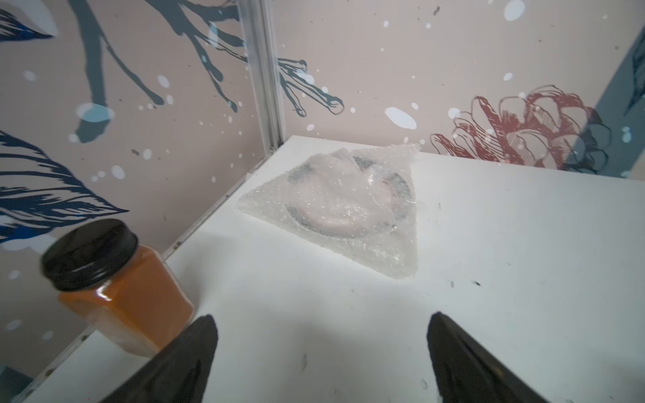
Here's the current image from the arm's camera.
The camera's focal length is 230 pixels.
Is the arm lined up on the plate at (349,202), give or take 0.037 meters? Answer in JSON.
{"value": false}
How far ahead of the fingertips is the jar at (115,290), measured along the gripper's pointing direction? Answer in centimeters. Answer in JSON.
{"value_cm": 3.9}
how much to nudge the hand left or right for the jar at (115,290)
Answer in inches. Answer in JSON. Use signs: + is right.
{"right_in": -5.1}
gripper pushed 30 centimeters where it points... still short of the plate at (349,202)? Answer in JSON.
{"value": false}
